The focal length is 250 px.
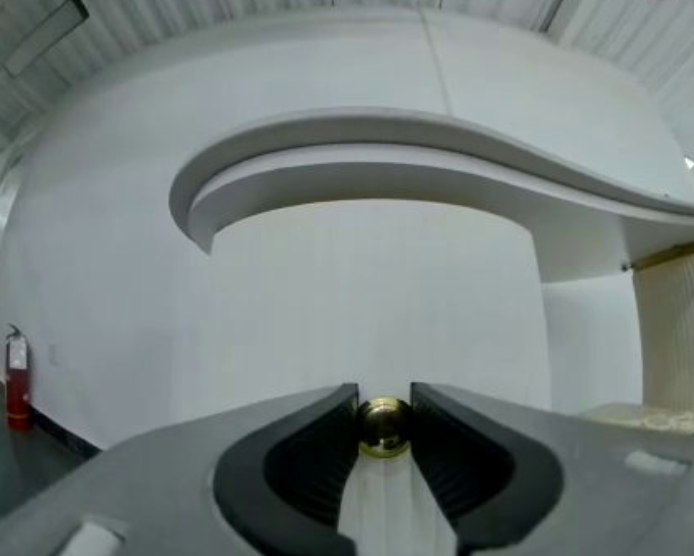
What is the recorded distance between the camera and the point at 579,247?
0.266m

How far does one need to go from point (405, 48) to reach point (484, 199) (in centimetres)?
134.8

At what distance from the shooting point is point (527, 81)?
33.16 inches

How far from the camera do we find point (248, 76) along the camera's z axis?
0.993 metres

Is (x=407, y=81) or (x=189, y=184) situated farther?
(x=407, y=81)

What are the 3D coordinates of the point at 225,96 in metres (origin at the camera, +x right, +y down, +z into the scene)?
(-0.599, -0.826, 0.975)

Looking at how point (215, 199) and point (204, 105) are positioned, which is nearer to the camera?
point (215, 199)

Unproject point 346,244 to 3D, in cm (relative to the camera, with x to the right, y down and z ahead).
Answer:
(-0.1, -1.8, 13.2)

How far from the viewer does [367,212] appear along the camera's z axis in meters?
0.133

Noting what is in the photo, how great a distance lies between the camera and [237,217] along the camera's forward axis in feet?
0.775

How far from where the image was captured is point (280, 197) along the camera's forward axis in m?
0.197

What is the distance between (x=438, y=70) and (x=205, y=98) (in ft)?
3.687

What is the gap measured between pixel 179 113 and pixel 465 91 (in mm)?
1349

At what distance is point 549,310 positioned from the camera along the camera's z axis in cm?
64.8

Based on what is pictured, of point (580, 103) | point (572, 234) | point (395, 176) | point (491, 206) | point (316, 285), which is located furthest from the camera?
point (580, 103)

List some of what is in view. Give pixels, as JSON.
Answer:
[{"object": "white wall", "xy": [95, 257]}]

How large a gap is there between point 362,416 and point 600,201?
0.941 feet

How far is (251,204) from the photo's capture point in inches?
8.21
